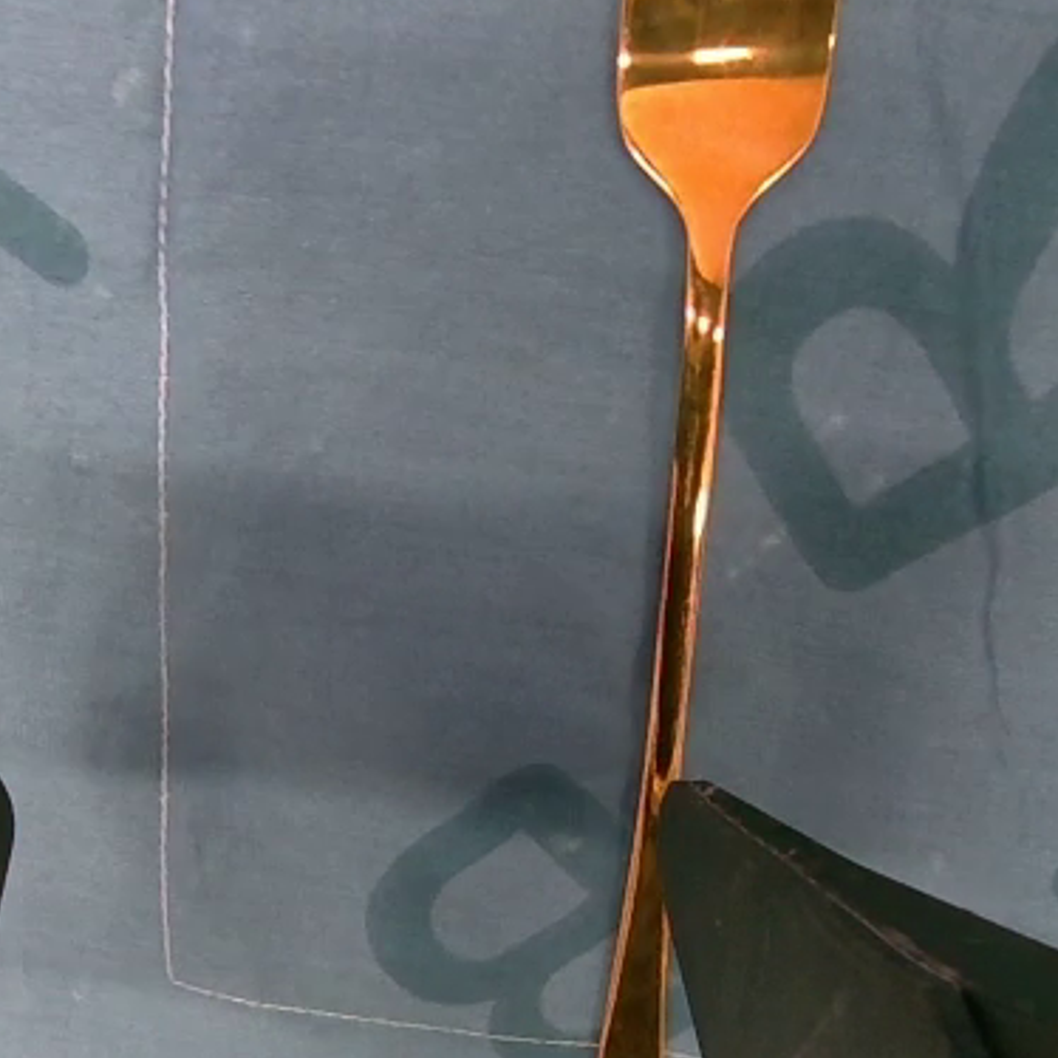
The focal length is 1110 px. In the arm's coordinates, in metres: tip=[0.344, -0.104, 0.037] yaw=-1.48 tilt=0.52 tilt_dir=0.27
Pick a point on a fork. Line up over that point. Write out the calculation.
Fork: pixel (719, 55)
Going straight down, the gripper lands at: (349, 744)
Error right in the picture: about 0.043 m
Error up in the picture: about 0.090 m
Picture right, in the arm's axes = (cos(yaw), sin(yaw)) = (cos(-1.48), sin(-1.48)) = (0.091, -0.996)
Picture up, in the arm's axes = (-sin(yaw), cos(yaw)) = (0.996, 0.091)
Move = error right * picture right + error up * picture up = 0.043 * (0.091, -0.996) + 0.090 * (0.996, 0.091) = (0.094, -0.035) m
Goal = tip + move = (0.344, -0.104) + (0.094, -0.035) = (0.438, -0.139) m
Length of the move = sqrt(0.094^2 + (-0.035)^2) = 0.100 m
Lined up to begin with (within 0.02 m)? 0.100 >= 0.02, so no
